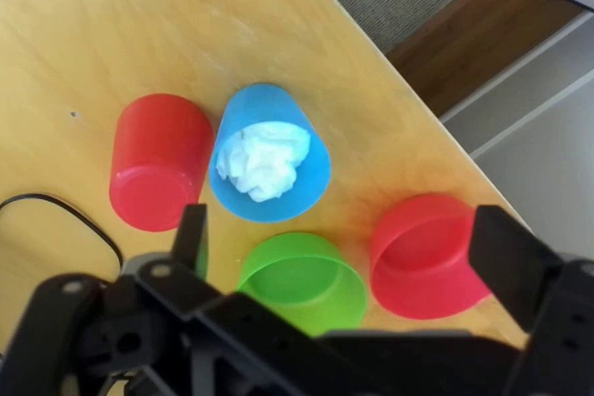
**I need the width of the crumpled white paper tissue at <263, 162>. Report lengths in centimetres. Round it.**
5

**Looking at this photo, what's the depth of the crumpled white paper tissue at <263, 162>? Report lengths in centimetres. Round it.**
29

